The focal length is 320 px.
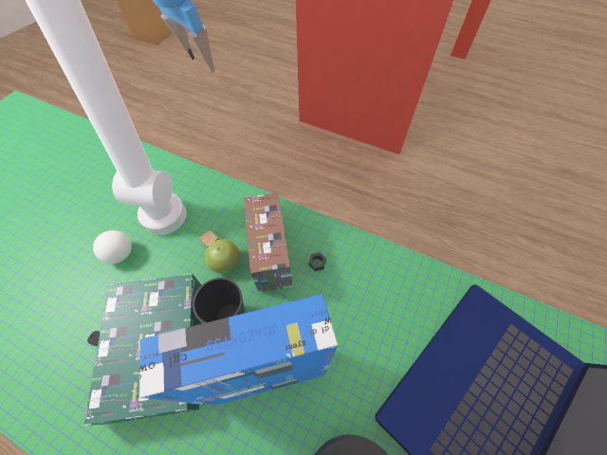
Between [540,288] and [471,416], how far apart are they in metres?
1.42

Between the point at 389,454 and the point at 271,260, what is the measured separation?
0.36 m

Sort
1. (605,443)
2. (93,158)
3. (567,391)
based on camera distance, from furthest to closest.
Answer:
(93,158), (567,391), (605,443)

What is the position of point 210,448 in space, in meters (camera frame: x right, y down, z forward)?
(-0.147, 0.349, 0.507)

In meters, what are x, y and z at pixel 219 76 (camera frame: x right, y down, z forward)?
(-0.648, -1.167, 2.485)

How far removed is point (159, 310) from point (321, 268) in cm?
30.4

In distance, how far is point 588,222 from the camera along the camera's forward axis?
1788 mm

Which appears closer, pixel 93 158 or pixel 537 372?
pixel 537 372

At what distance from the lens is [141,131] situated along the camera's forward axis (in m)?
2.19

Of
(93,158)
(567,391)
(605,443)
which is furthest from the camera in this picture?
(93,158)

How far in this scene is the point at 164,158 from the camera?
81.4 cm

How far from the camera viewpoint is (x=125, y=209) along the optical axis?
0.74 meters

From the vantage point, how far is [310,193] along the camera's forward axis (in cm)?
191.1

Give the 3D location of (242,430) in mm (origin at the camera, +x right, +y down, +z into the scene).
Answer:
(-98, 327, 518)

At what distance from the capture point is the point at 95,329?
603 mm

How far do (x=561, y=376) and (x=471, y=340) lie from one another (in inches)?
5.72

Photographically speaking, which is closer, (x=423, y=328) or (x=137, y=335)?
(x=137, y=335)

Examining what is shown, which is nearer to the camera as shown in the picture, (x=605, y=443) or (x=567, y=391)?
(x=605, y=443)

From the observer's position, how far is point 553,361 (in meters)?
0.55

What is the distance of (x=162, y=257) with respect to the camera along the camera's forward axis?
0.68 meters

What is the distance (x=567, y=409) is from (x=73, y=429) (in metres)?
0.79

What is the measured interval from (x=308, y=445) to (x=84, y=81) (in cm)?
63.0

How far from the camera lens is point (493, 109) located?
2256mm
